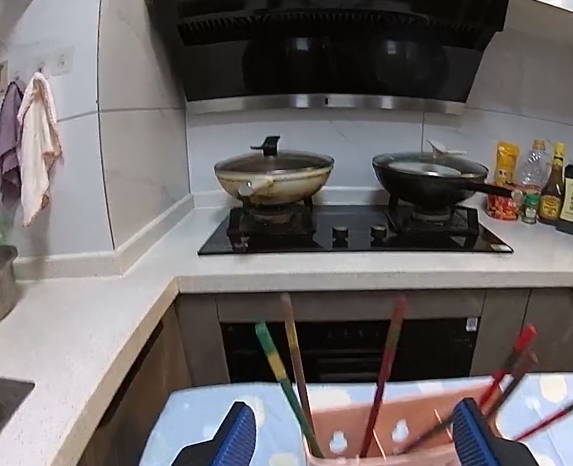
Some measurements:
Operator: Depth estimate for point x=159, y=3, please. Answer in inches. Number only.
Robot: 34.4
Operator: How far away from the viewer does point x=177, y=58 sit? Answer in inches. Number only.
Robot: 43.0
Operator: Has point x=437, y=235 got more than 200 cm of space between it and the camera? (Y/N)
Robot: N
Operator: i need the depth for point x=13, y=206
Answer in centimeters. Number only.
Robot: 79.9
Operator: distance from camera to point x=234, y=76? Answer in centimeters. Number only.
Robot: 114.8
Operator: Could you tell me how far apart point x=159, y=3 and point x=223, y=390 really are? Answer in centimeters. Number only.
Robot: 92.0
